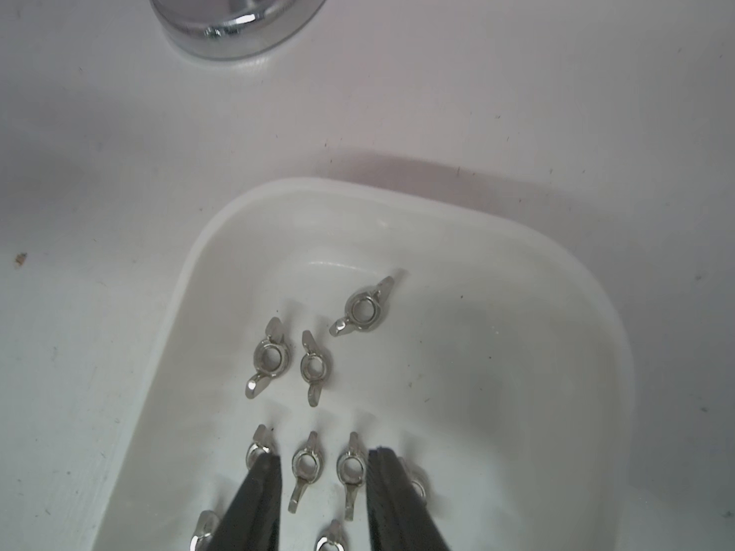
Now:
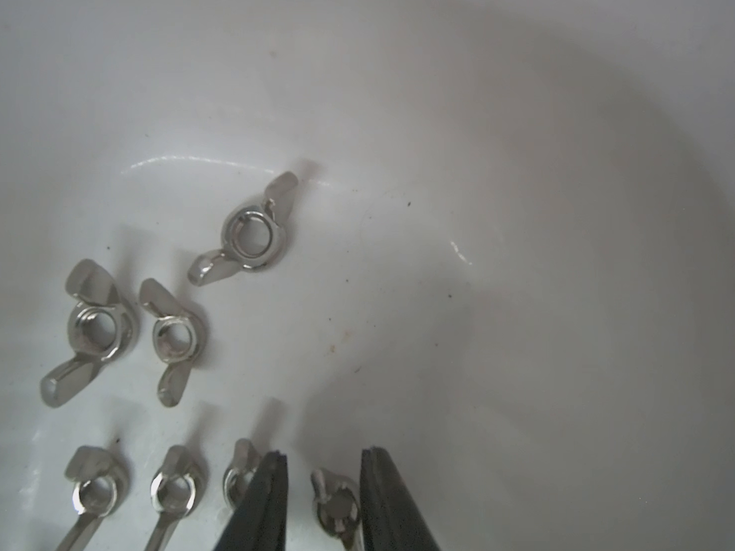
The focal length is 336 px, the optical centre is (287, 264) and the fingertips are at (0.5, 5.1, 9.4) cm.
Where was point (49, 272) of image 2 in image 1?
[247, 322]
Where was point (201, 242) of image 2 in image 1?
[331, 311]
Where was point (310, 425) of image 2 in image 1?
[393, 433]
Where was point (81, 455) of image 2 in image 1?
[260, 429]
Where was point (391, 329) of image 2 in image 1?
[443, 374]
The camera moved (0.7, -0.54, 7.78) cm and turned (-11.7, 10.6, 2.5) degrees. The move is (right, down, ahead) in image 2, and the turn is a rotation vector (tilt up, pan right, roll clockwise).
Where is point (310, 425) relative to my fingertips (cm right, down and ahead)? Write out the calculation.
Match in image 1: (393, 433)
Lens distortion: small, but non-square pixels can throw off triangulation
Estimated depth ≈ 10.3 cm
Right of the camera ≈ 0.7 cm
Down from the camera ≈ 4.6 cm
Offset = (right, down, depth) - fingertips = (0.7, 4.6, 10.3) - (0.5, 5.1, 9.4) = (0.2, -0.5, 0.9) cm
Is that point where the fingertips would close? maybe
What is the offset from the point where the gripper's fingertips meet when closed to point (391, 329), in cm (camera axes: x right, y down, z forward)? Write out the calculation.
Match in image 1: (443, 374)
Lens distortion: small, but non-square pixels can throw off triangulation
Estimated depth ≈ 10.3 cm
Right of the camera = (x - centre x) × depth / focal length = (391 - 287) × 10.3 / 336 = 3.2 cm
Down from the camera = (y - centre y) × depth / focal length = (329 - 264) × 10.3 / 336 = 2.0 cm
Offset = (right, down, depth) - fingertips = (3.2, 2.0, 10.3) - (0.5, 5.1, 9.4) = (2.7, -3.1, 0.9) cm
Is that point where the fingertips would close? no
